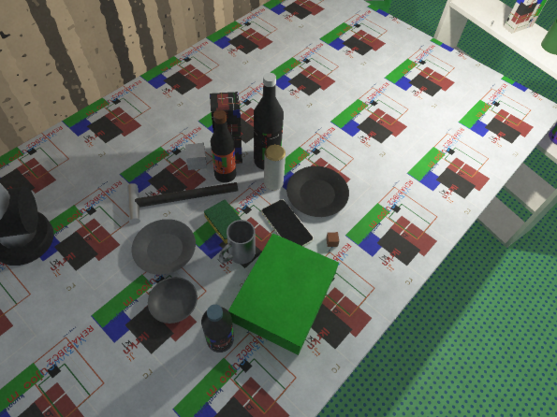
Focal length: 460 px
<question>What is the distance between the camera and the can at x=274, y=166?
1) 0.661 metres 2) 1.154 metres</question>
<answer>2)</answer>
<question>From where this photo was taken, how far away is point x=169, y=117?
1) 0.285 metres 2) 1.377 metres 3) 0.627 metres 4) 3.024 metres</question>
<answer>2)</answer>
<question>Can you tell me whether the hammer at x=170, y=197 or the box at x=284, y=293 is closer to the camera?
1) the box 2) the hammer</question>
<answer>1)</answer>
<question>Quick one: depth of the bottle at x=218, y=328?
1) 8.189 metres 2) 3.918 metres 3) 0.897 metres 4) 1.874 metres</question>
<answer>3)</answer>
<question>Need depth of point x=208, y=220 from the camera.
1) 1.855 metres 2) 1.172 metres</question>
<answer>2)</answer>
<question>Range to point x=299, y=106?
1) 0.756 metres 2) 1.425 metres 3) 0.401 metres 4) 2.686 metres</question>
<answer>2)</answer>
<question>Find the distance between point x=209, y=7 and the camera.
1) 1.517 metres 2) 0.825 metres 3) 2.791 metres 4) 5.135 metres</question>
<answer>1)</answer>
